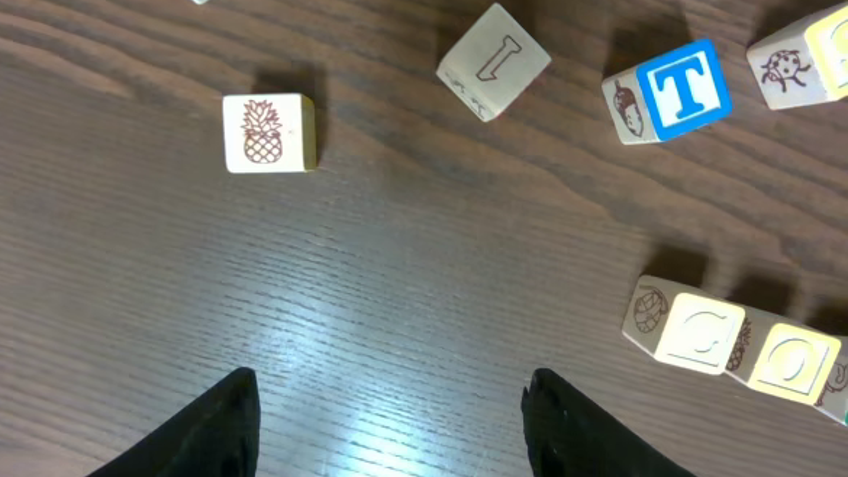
Centering the claw on the plain wooden cube seen at (495, 61) means moving it 41 mm right and 52 mm up.
The remaining forward travel before the fingers are even with the pineapple block seen at (782, 360) is 77 mm.
Taken left-right from the claw, the pineapple block seen at (782, 360) is located 161 mm right.
In the pointing direction, the distance still to close between the jaws and the plain wooden cube seen at (495, 61) is 114 mm.
